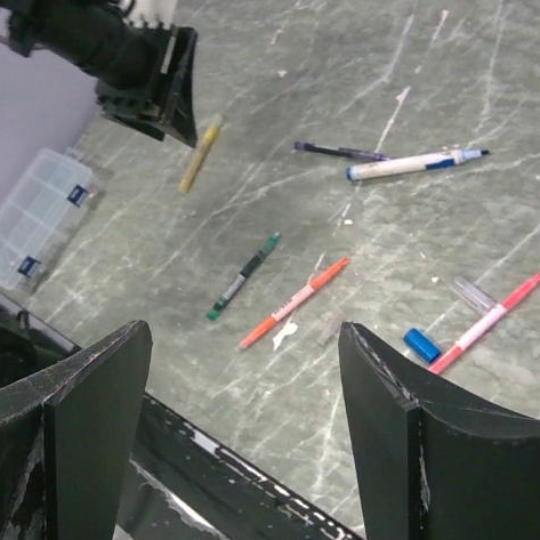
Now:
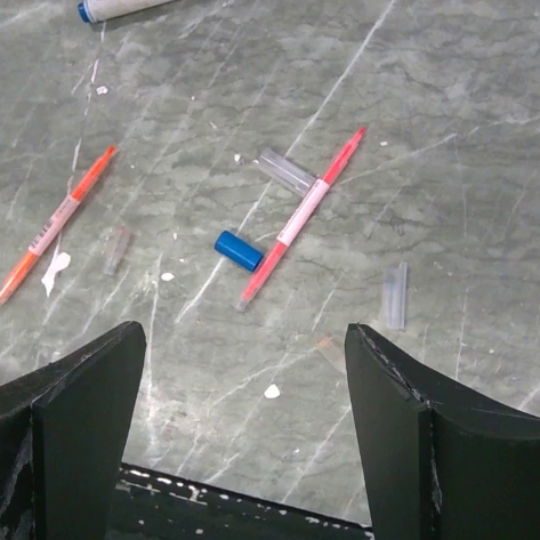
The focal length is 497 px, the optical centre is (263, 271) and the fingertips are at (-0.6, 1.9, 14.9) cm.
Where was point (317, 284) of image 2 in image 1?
[483, 387]
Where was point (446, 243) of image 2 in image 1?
out of view
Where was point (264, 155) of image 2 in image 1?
[456, 280]
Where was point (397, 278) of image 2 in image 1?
out of view
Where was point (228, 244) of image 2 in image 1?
[414, 339]
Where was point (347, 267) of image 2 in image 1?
[512, 379]
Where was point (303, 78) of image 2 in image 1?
[498, 231]
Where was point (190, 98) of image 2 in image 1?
[408, 235]
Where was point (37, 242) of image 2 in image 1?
[278, 311]
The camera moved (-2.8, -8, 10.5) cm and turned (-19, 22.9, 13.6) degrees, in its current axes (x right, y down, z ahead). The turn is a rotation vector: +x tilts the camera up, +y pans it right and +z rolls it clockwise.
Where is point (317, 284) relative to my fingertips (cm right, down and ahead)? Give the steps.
Match in image 1: (483, 387)
Lens distortion: small
With the camera's turn undone = (483, 387) rotated by (19, -22.9, -13.6) degrees = (271, 189)
Disparity in y = 189 − 284 = -95 px
Pixels from centre = 189 − 271 = -82 px
Depth = (focal length × move down − pixels from centre × move ahead) / disparity = (497 × (-8) − (-82) × 10.5) / (-95) = (-3976 − (-861)) / (-95) = -3115 / (-95) = 32.8 cm
Right of the camera = (x − centre x) × depth / focal length = (317 − 263) × 32.8 / 497 = 3.6 cm
Down from the camera = (y − centre y) × depth / focal length = (284 − 271) × 32.8 / 497 = 0.9 cm
Offset = (right, down, depth) − fingertips = (3.6, 0.9, 32.8) − (-0.6, 1.9, 14.9) = (4.2, -1.0, 17.9) cm
Is that point where the fingertips would close? no
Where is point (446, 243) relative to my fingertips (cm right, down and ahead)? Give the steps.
Match in image 1: out of view, so can't triangulate
Estimated depth ≈ 32.3 cm
Right of the camera = (x − centre x) × depth / focal length = (446 − 263) × 32.3 / 497 = 11.9 cm
Down from the camera = (y − centre y) × depth / focal length = (243 − 271) × 32.3 / 497 = -1.8 cm
Offset = (right, down, depth) − fingertips = (11.9, -1.8, 32.3) − (-0.6, 1.9, 14.9) = (12.5, -3.7, 17.4) cm
Is that point where the fingertips would close? no
